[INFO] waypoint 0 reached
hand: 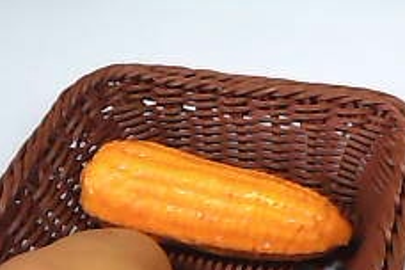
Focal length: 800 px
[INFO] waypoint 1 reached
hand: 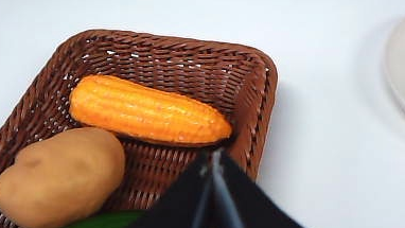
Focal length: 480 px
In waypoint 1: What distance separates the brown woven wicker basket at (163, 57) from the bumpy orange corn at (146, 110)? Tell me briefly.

Around 0.065 meters, point to point.

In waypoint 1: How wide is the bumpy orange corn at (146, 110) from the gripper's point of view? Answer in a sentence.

It measures about 0.042 meters.

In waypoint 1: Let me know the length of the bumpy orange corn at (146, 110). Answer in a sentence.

I'd guess 0.133 meters.

